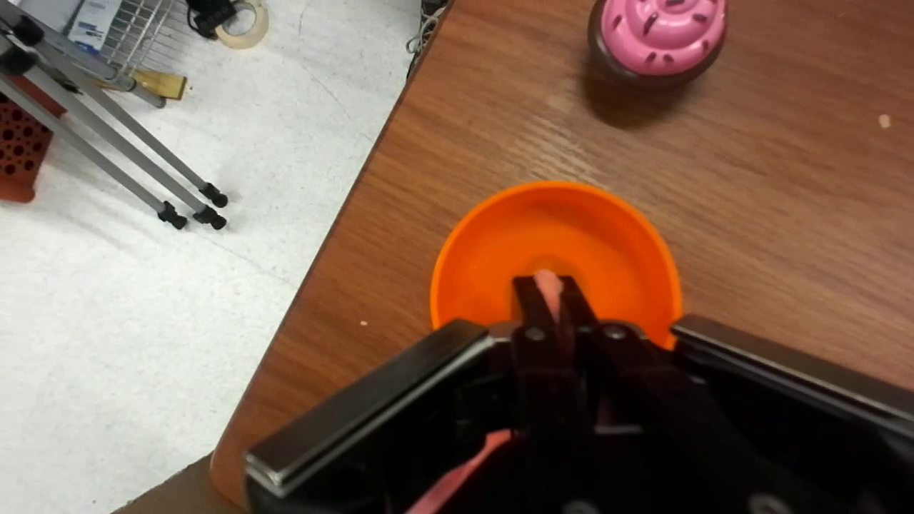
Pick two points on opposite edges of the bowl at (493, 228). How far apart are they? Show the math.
Physical span ≈ 8.3 cm
Opposite edges: (440, 251), (677, 270)
Span in the image = √((677 - 440)² + (270 - 251)²) = 238 px
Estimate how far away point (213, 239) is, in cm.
107.1
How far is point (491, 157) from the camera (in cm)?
23.4
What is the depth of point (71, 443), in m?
1.050
